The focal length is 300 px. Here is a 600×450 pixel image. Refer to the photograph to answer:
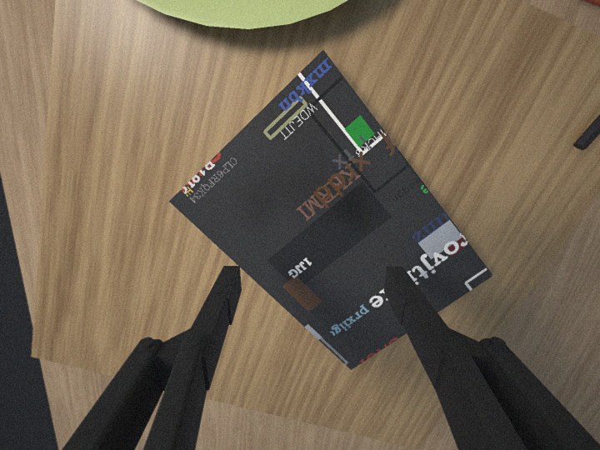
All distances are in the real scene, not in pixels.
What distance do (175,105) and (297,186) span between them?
0.313 feet

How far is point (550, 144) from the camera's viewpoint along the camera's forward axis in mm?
207

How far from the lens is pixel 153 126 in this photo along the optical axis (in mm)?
199

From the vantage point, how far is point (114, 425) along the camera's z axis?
76 millimetres

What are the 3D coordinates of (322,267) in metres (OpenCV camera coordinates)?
(0.016, 0.030, 0.209)

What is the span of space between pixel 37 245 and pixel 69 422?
0.189 meters

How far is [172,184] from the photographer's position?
0.696 feet

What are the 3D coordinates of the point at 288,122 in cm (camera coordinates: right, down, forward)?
(-0.7, -6.0, 17.6)

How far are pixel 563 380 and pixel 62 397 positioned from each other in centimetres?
46.8

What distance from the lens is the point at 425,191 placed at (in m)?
0.191

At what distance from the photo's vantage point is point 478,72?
191 mm

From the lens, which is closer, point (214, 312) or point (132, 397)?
point (132, 397)

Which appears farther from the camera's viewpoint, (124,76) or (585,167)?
(585,167)

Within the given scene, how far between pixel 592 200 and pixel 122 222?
0.346m

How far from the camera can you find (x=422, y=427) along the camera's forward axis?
0.299m

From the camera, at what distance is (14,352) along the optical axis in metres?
1.152

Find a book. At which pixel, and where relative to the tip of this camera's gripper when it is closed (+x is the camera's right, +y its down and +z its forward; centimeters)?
[329, 215], offset (1.2, -3.4, 3.8)
